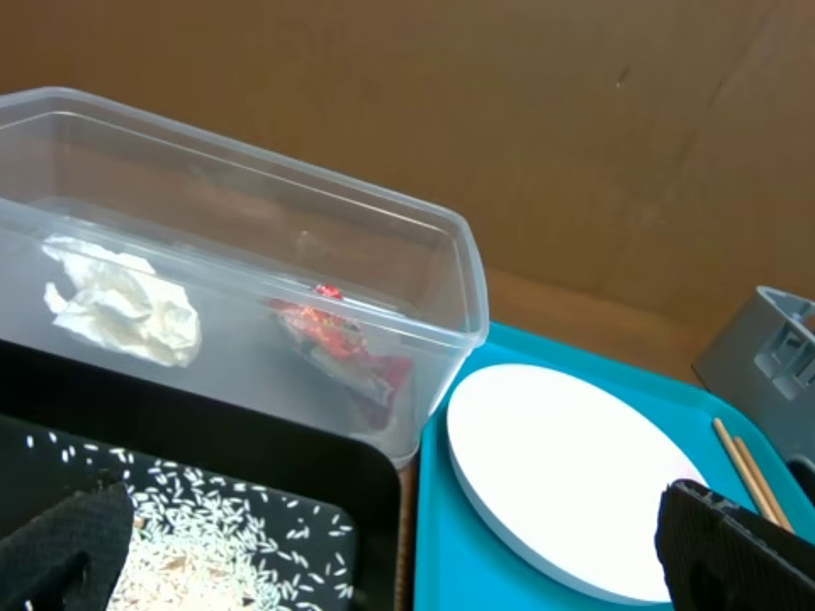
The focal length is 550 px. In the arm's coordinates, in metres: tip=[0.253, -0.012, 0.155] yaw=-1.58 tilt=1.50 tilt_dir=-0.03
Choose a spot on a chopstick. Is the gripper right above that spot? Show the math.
Chopstick: at (753, 476)
Spot straight below the gripper: below the image
Offset right in the image ≈ 0.345 m
Offset up in the image ≈ 0.239 m
Image right, in the arm's axes = (cos(yaw), sin(yaw)) = (cos(-1.58), sin(-1.58)) = (-0.009, -1.000)
Image up, in the arm's axes = (-sin(yaw), cos(yaw)) = (1.000, -0.009)
Move = offset right × image right + offset up × image up = 0.345 × (-0.009, -1.000) + 0.239 × (1.000, -0.009) = (0.236, -0.347) m
Goal = tip + move = (0.253, -0.012) + (0.236, -0.347) = (0.489, -0.359) m
Length of the move = √(0.236² + (-0.347)²) = 0.420 m
Lined up (within 0.02 m)? 0.420 ≥ 0.02, so no
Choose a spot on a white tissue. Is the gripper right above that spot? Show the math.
White tissue: at (129, 313)
Spot straight below the gripper: below the image
Offset right in the image ≈ -0.106 m
Offset up in the image ≈ 0.170 m
Image right, in the arm's axes = (cos(yaw), sin(yaw)) = (cos(-1.58), sin(-1.58)) = (-0.009, -1.000)
Image up, in the arm's axes = (-sin(yaw), cos(yaw)) = (1.000, -0.009)
Move = offset right × image right + offset up × image up = -0.106 × (-0.009, -1.000) + 0.170 × (1.000, -0.009) = (0.171, 0.104) m
Goal = tip + move = (0.253, -0.012) + (0.171, 0.104) = (0.424, 0.092) m
Length of the move = √(0.171² + 0.104²) = 0.200 m
Lined up (within 0.02 m)? 0.200 ≥ 0.02, so no
